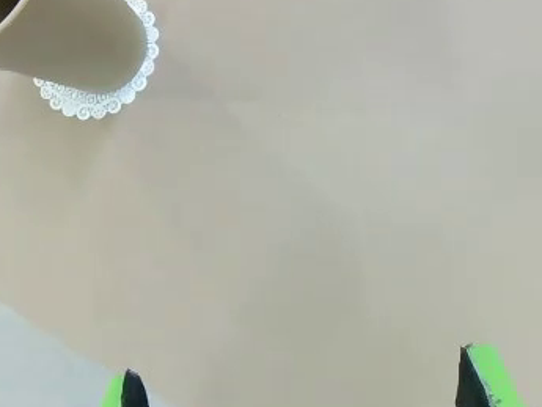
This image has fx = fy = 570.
Seen from the camera, the point at (x=431, y=370) lies at a depth of 34.6 cm.
A straight line from the point at (x=118, y=197) to the point at (x=249, y=154) would be 9.3 cm long.
Taking depth into account, the point at (x=369, y=359) and the point at (x=393, y=192) are 10.7 cm apart.
The range from the camera to the point at (x=429, y=40) is 34.9 cm.
The point at (x=338, y=205) and the point at (x=429, y=40) are 12.2 cm apart.
